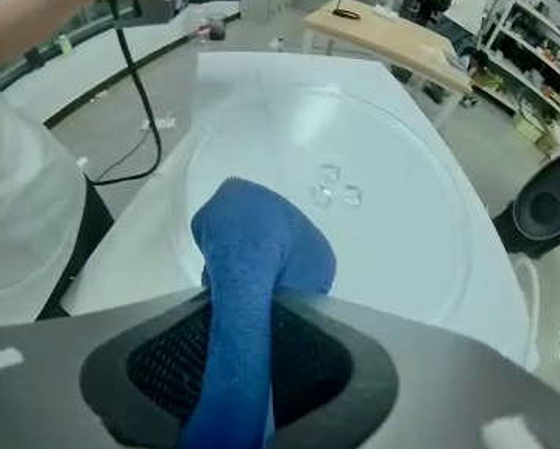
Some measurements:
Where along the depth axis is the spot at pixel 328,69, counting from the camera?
Around 28.0 centimeters

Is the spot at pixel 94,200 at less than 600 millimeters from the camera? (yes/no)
Yes

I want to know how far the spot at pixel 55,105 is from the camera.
Around 109.1 centimeters

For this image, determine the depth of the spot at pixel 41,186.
Around 24.3 centimeters

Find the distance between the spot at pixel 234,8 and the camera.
Around 211.2 centimeters

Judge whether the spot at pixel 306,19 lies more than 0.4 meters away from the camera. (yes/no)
Yes

